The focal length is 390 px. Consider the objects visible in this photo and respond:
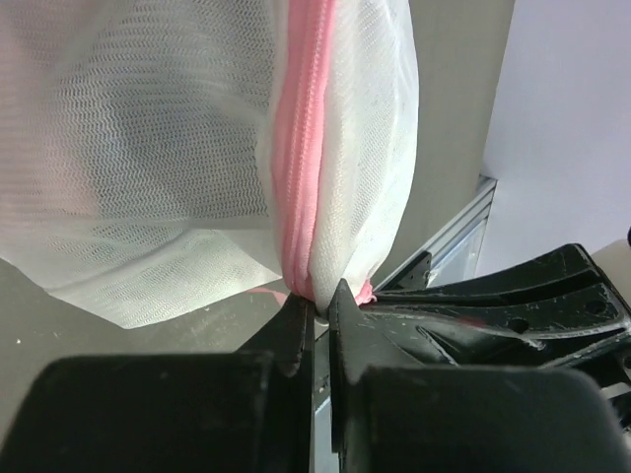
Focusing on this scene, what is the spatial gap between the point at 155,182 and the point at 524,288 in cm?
17.6

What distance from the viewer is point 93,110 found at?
0.111m

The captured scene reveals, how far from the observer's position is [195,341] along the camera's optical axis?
282mm

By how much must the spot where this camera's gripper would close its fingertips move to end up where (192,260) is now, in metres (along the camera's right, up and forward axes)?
(-0.051, 0.010, 0.000)

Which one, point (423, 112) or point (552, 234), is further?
point (552, 234)

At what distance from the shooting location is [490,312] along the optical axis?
188 millimetres

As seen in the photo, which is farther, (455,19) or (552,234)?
(552,234)

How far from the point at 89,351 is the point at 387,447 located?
243 millimetres

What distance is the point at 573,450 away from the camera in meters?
0.029

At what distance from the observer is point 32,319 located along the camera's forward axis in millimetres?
191

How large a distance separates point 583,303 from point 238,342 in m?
0.245

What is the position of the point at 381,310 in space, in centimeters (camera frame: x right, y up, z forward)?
(3.0, -3.7, 19.3)

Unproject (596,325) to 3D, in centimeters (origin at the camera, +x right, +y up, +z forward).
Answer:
(12.1, -3.9, 16.7)

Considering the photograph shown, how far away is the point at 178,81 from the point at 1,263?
5.17 inches

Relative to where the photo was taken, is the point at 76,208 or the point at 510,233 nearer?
the point at 76,208

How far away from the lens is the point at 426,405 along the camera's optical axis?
0.031m

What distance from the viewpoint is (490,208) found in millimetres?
687

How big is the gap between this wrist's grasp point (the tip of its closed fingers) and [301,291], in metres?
0.030

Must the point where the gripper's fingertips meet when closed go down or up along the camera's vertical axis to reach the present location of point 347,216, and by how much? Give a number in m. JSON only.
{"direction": "up", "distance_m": 0.026}

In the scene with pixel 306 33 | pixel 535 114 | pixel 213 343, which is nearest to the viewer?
pixel 306 33

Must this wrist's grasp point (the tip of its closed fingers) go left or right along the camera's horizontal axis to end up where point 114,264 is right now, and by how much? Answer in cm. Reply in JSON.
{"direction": "left", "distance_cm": 7.4}

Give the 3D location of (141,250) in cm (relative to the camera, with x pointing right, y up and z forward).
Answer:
(-6.3, -0.5, 13.6)

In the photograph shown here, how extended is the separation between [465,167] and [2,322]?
51.3 centimetres

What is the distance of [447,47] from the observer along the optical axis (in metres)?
0.374

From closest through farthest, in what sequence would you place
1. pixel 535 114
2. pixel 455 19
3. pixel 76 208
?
pixel 76 208
pixel 455 19
pixel 535 114

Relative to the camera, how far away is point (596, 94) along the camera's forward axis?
0.481 metres

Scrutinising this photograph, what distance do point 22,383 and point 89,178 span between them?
6.07 inches
